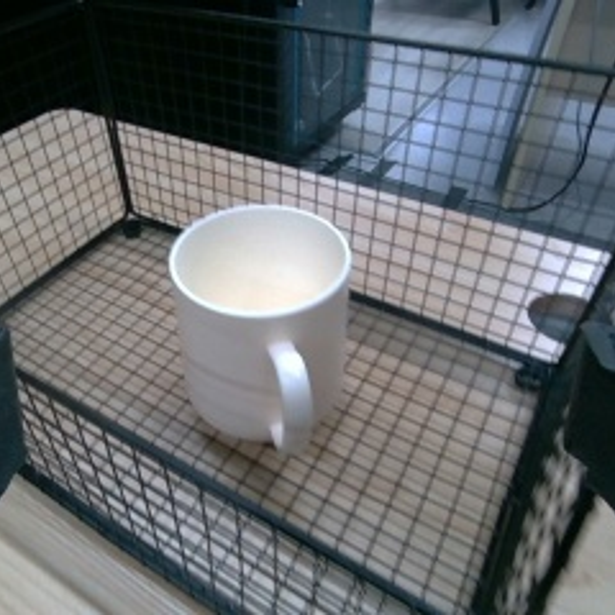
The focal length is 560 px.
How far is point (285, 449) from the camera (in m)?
0.23
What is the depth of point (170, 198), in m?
0.47
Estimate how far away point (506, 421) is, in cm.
29.0
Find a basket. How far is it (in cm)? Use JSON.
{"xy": [55, 147], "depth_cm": 56.8}
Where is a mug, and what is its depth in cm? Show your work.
Pixel: (260, 257)
Endpoints: (260, 206), (260, 439)
Size in pixels = 439 − 206 = 233 px
Real size ≈ 11.5 cm
Depth = focal length × real size ÷ size in pixels = 560 × 11.5 ÷ 233 = 27.6 cm
